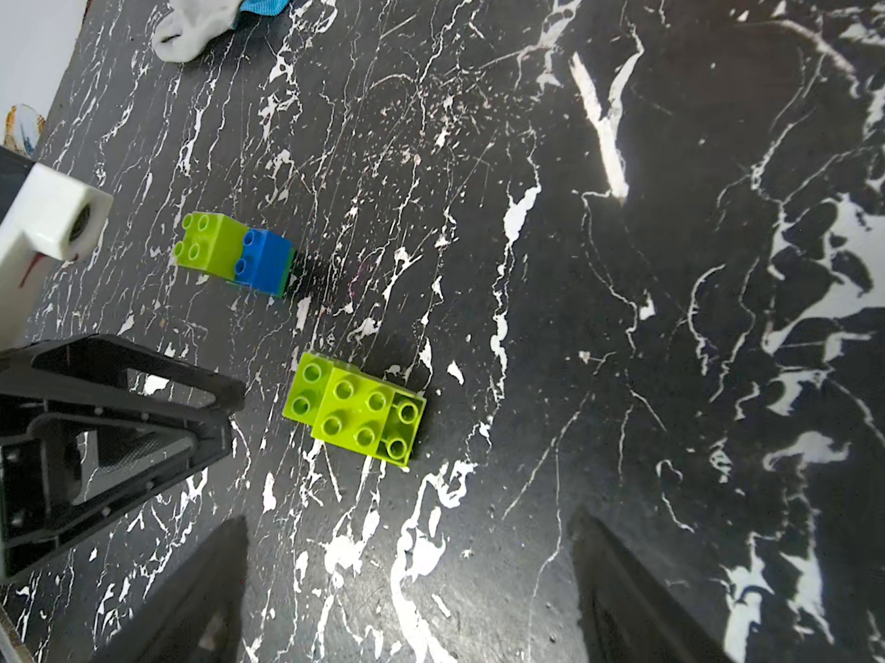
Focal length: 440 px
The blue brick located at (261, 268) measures 28 millimeters across.
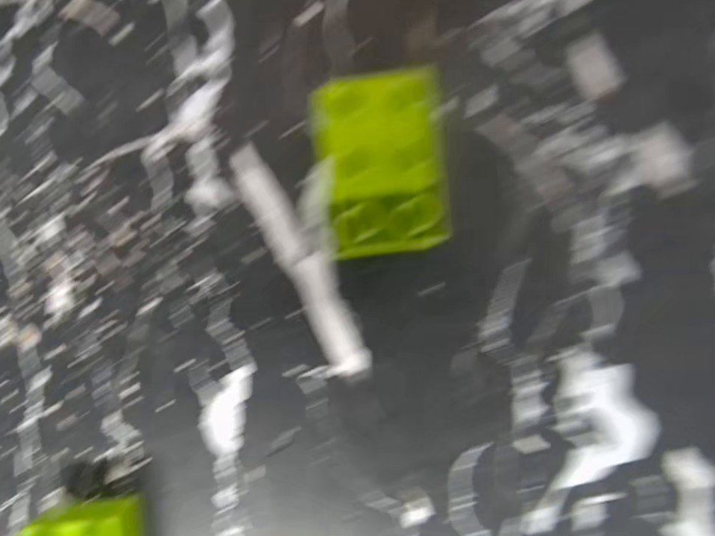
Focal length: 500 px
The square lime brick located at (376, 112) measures 32 millimeters across.
